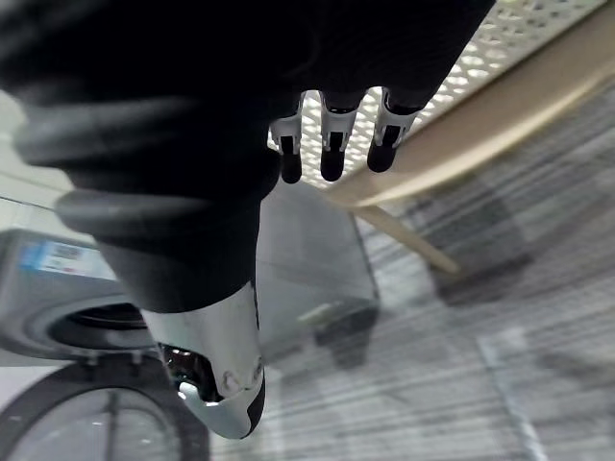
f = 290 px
Q1. Looking at this photo, would you say the point at (557, 384) is nearer to the camera than the point at (343, 77)?
A1. No.

Q2. How much is the distance from the point at (557, 384) to the point at (311, 408)? Report lengths in mm. A rough figure will do.
A2. 597 mm.

Q3. Which lies at a shorter distance from the camera: the point at (311, 408) or the point at (505, 181)?
A3. The point at (505, 181).

Q4. Give the depth of the point at (299, 350) relative to the camera. Report lengths in mm. A rough figure will do.
A4. 958 mm.

Q5. what depth is the point at (191, 423) at
Report lengths in mm. A rough figure will do.
A5. 682 mm.

Q6. The point at (599, 111) is how far from the camera? Report lengths in mm. A rough figure will do.
A6. 527 mm.

